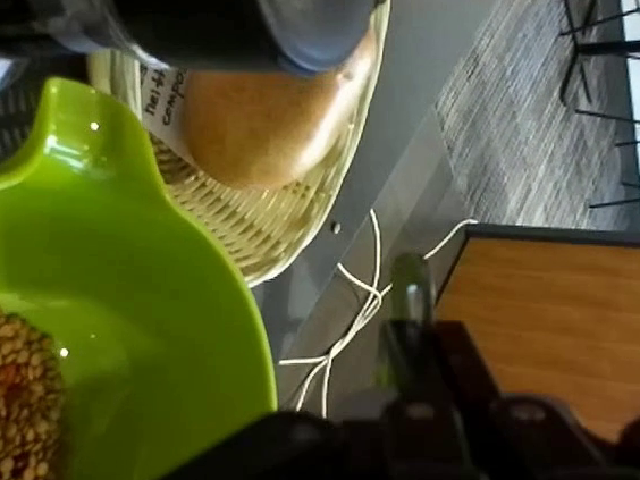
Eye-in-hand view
Between the bowl @ (132, 294) and the point at (33, 41), the one that lies farther from the camera is the bowl @ (132, 294).
Measured in 3D, the distance from the bowl @ (132, 294) to the point at (597, 68) is 3.91 meters.
Seen from the camera, the point at (560, 131) lies at a depth of 3.58 meters.
